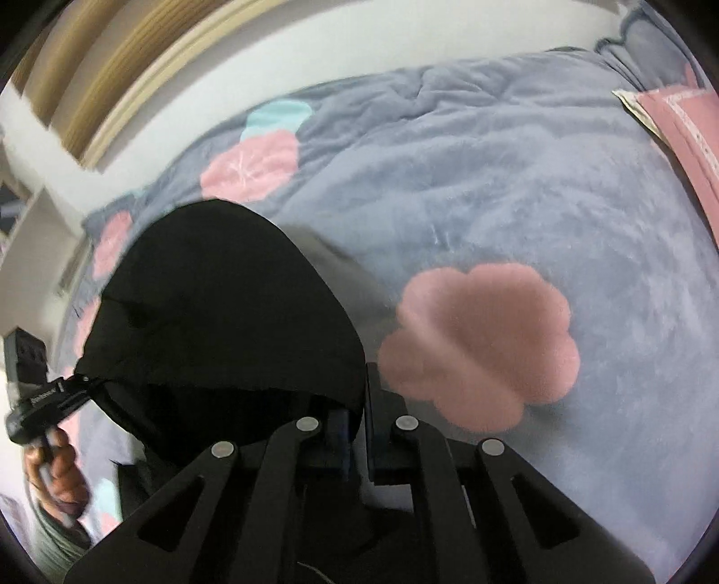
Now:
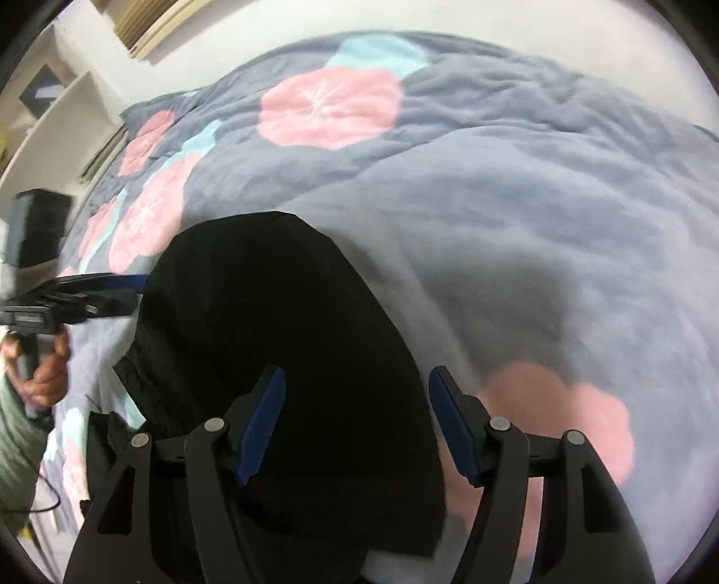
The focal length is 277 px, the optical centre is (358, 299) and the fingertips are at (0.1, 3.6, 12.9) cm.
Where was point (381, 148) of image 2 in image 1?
[292, 185]
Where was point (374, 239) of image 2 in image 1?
[300, 241]
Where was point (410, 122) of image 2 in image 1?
[308, 160]
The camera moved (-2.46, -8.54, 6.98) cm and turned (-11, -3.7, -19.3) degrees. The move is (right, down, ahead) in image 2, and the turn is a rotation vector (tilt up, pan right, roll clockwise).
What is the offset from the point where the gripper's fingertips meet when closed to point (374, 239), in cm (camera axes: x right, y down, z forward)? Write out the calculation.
Same point in image 1: (300, 241)
Lens distortion: small
Corrected for the turn = (300, 241) rotated by (11, 3.7, 19.3) degrees = (348, 170)
Parallax in y = 170 − 239 = -69 px
Pixels from centre = 170 − 299 = -129 px
Depth = (focal length × move down − pixels from centre × move ahead) / parallax = (277 × (-8.54) − (-129) × 6.98) / (-69) = (-2365.58 − (-900.42)) / (-69) = -1465.16 / (-69) = 21.2 cm
Right of the camera = (x − centre x) × depth / focal length = (374 − 358) × 21.2 / 277 = 1.2 cm
Down from the camera = (y − centre y) × depth / focal length = (239 − 299) × 21.2 / 277 = -4.6 cm
Offset = (right, down, depth) − fingertips = (1.2, -4.6, 21.2) − (0.1, 3.6, 12.9) = (1.1, -8.2, 8.3) cm
Would the fingertips close on that exact spot? no
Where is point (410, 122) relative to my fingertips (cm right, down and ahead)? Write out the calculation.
Same point in image 1: (308, 160)
Lens distortion: too large to triangulate
Estimated depth ≈ 23.9 cm
Right of the camera ≈ 5.4 cm
Down from the camera ≈ -18.1 cm
Offset = (right, down, depth) − fingertips = (5.4, -18.1, 23.9) − (0.1, 3.6, 12.9) = (5.3, -21.7, 11.0) cm
Would the fingertips close on that exact spot? no
